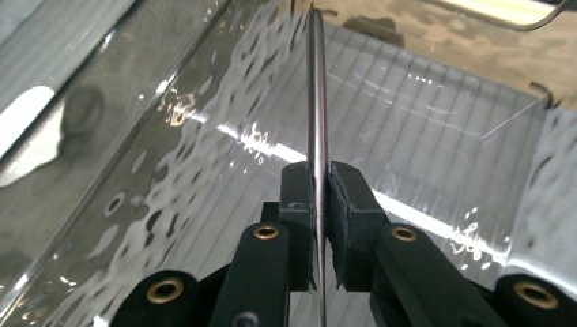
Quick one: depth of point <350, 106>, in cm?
17.2 cm.

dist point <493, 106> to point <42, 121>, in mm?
209 mm.

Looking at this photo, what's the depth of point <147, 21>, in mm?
113 mm.

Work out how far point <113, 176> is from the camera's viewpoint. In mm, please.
126 mm.

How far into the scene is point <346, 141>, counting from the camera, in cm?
16.5 cm.

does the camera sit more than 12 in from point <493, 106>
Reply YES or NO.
NO.

